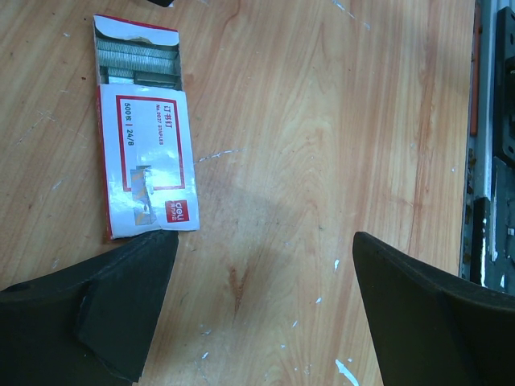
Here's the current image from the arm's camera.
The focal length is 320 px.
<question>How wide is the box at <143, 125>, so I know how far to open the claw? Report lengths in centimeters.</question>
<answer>about 3.9 cm</answer>
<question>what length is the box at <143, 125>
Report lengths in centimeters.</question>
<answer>about 9.9 cm</answer>
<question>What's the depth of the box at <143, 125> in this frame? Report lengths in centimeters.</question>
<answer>about 14.0 cm</answer>
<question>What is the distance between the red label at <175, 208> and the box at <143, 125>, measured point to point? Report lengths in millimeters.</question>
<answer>about 40 mm</answer>
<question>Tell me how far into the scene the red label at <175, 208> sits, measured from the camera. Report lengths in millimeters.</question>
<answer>about 143 mm</answer>
